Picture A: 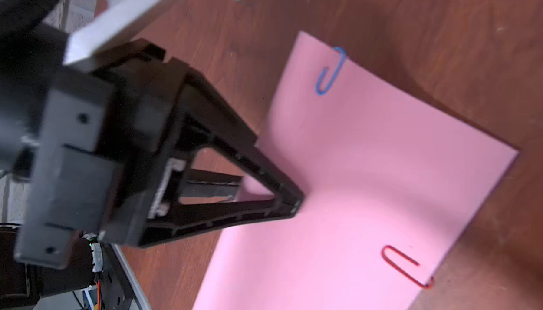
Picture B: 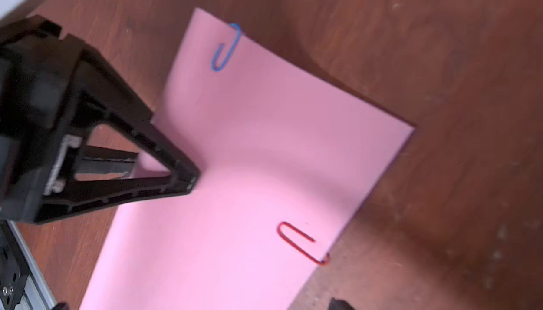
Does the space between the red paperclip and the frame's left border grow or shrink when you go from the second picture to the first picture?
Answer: Grow.
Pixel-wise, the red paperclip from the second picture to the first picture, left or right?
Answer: Right.
